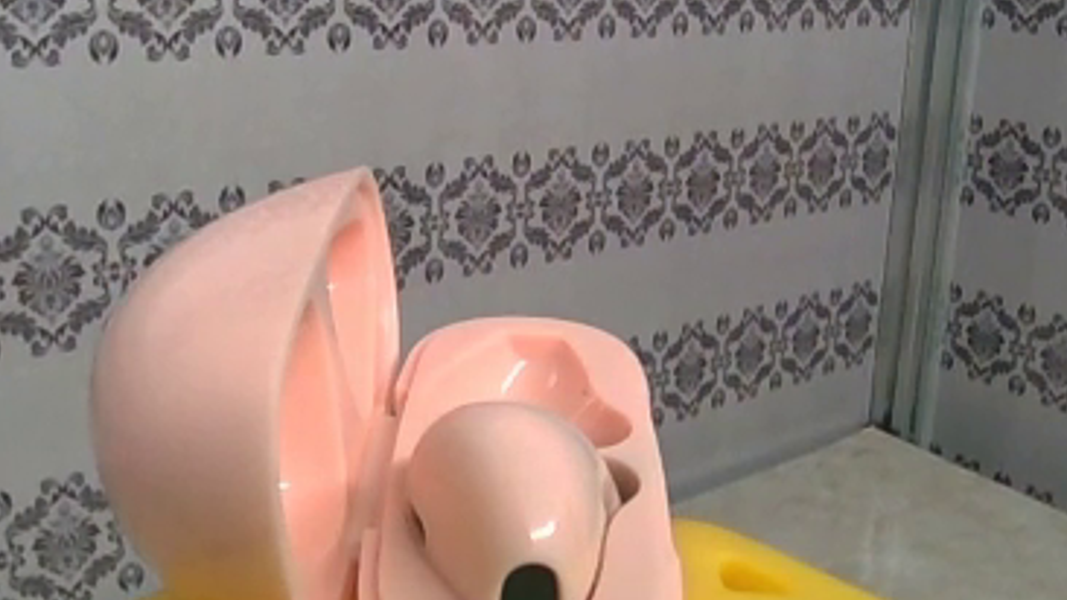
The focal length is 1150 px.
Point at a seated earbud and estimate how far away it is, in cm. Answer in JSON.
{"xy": [514, 499], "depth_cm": 6.7}
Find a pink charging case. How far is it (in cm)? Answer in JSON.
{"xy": [255, 420], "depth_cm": 6.2}
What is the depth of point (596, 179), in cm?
70.9
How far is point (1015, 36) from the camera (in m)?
0.820
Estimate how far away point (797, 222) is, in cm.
82.7
